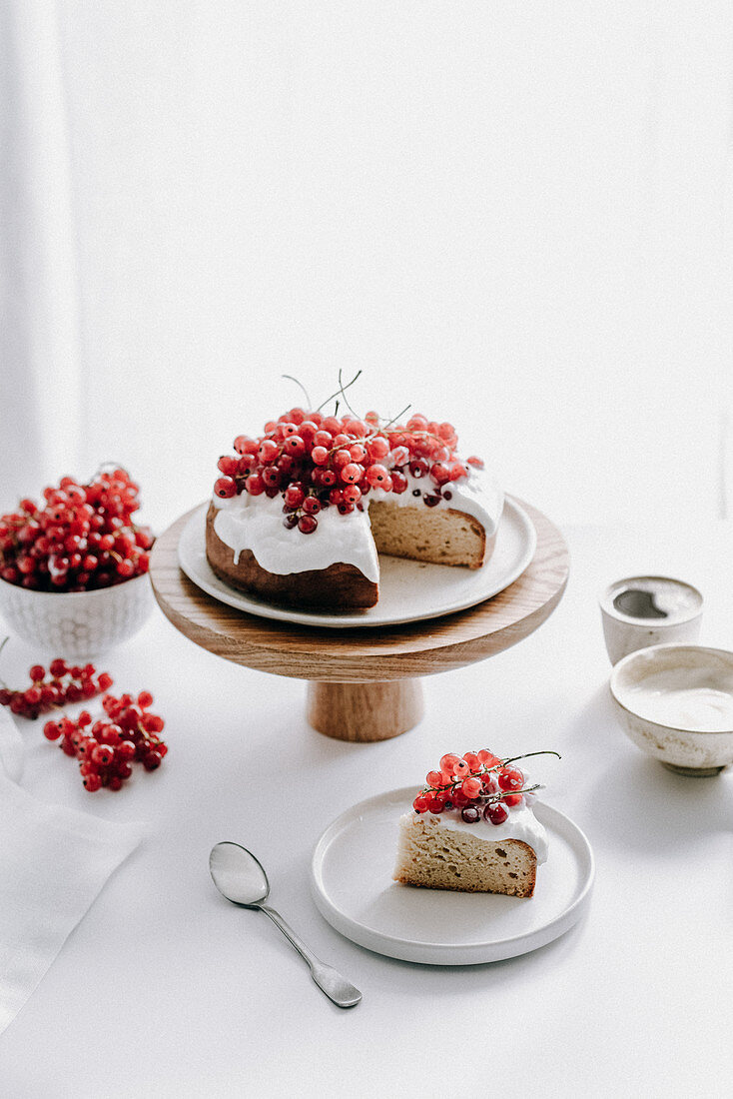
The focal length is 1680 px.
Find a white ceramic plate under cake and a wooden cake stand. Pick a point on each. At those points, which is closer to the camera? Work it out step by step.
White ceramic plate under cake: at (395, 578), depth ≈ 119.0 cm
Wooden cake stand: at (365, 656), depth ≈ 108.0 cm
Comparison: 108.0 < 119.0
Closer: wooden cake stand
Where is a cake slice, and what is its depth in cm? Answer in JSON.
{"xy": [472, 828], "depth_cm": 102.6}
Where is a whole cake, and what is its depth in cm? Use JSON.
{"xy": [346, 507], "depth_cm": 113.4}
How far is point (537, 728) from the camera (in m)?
1.232
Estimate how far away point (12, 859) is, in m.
1.080
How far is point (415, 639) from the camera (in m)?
1.104
